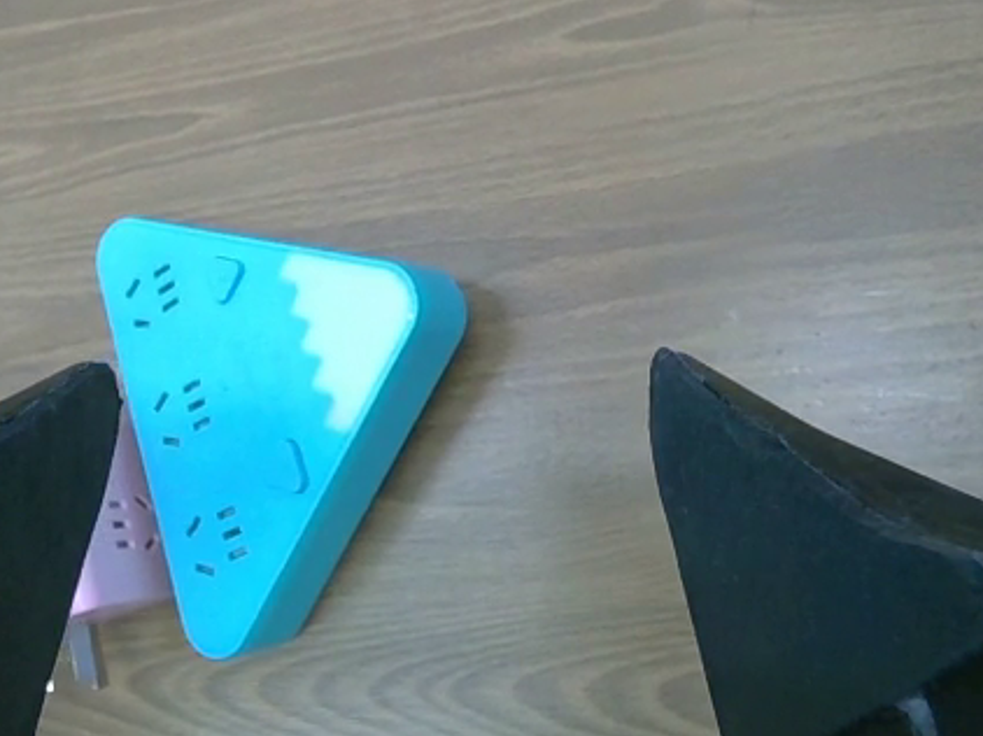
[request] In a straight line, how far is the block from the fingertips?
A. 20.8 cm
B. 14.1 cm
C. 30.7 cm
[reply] B
